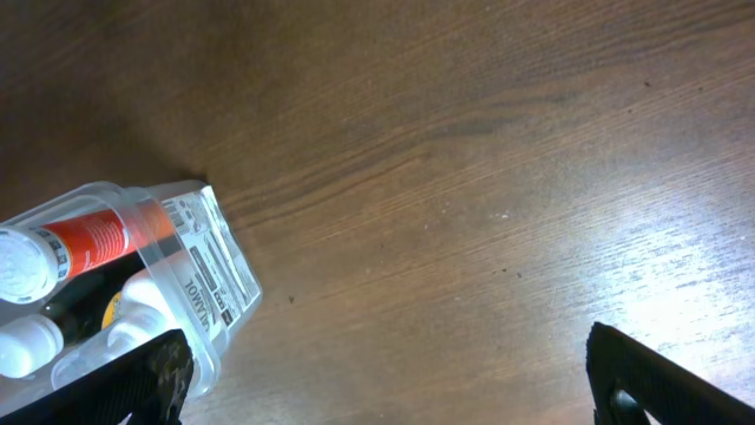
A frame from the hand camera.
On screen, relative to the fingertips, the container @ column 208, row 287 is higher.
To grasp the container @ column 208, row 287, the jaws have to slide left.
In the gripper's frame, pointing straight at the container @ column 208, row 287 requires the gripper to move down.
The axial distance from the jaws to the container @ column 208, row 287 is 5.0 in.
